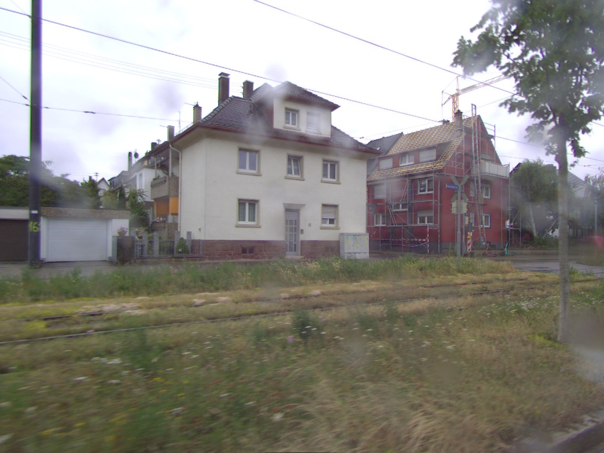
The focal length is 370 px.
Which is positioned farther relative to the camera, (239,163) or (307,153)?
(307,153)

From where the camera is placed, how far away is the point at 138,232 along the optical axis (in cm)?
2212

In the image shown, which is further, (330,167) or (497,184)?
(497,184)

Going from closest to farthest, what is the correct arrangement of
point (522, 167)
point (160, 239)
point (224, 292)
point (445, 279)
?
point (224, 292) < point (445, 279) < point (160, 239) < point (522, 167)

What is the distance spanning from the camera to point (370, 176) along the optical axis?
37766 millimetres

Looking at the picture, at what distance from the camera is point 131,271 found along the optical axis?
32.4 feet

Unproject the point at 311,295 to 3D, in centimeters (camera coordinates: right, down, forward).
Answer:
(23, 161, 899)

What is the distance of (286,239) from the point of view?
22464 mm

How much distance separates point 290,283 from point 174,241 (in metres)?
11.0

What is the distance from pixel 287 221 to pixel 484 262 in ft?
35.8

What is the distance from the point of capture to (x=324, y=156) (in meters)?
23.3

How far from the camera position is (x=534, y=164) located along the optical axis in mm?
35937

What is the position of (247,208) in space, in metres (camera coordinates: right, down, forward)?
(-3.11, -0.97, 21.21)

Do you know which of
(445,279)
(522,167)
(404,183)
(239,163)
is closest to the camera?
(445,279)

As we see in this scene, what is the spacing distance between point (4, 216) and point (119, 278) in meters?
13.8

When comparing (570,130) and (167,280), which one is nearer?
(570,130)

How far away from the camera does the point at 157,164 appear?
28792 millimetres

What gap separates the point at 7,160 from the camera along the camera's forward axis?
25450 mm

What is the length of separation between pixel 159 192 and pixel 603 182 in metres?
48.2

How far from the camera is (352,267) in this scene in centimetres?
1332

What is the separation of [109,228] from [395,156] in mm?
26508

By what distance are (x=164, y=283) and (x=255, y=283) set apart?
8.22ft

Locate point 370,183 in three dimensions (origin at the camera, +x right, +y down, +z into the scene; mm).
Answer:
(7017, -4215, 38082)
